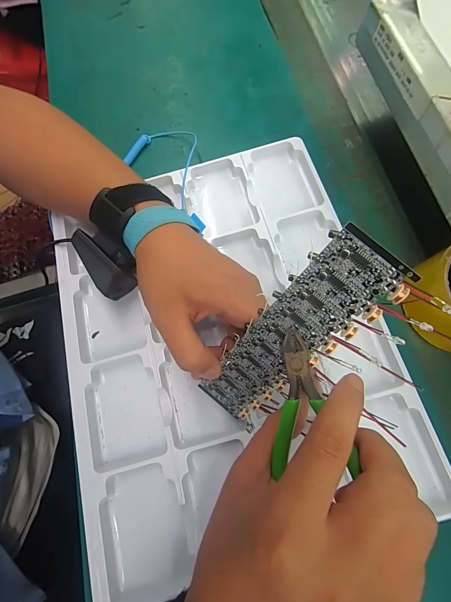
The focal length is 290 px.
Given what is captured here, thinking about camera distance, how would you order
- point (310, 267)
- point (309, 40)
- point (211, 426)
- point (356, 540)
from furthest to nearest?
1. point (309, 40)
2. point (211, 426)
3. point (310, 267)
4. point (356, 540)

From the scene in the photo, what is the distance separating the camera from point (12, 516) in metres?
0.335

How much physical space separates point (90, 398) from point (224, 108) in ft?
1.167

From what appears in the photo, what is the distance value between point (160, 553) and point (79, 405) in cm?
13.2

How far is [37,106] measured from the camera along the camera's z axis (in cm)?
28.6

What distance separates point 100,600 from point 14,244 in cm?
59.2

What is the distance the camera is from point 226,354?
8.27 inches

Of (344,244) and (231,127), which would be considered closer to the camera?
(344,244)

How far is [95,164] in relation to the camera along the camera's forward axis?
0.269m

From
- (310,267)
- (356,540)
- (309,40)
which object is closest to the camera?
(356,540)

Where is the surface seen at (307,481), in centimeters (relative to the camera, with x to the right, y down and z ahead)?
(3.6, 8.0, 12.9)

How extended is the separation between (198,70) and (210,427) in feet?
1.388

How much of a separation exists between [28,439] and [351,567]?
0.384 meters

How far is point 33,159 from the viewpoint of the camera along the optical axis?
0.893 ft

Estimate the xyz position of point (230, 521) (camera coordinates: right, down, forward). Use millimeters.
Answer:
(3, 114, 151)

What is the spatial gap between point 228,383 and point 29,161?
27.4 centimetres

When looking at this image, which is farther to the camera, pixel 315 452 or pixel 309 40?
pixel 309 40

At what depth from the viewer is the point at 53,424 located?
15.59 inches

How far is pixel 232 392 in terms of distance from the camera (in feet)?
0.734

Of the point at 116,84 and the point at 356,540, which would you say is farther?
the point at 116,84

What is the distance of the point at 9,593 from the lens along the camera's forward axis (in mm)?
329

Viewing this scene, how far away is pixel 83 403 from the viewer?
0.826 ft

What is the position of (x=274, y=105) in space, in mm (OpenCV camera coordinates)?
(58, -234, 351)
